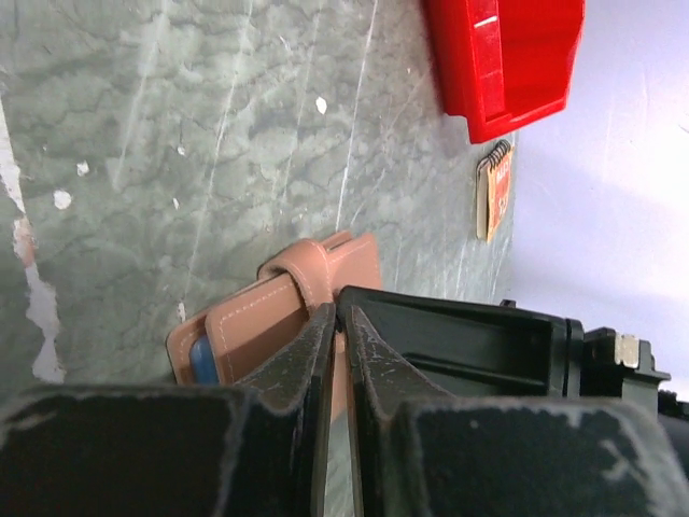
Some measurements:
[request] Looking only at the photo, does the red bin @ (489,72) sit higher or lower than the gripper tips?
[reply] higher
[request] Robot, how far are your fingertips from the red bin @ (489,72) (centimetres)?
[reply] 19.7
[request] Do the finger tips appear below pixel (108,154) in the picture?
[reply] yes
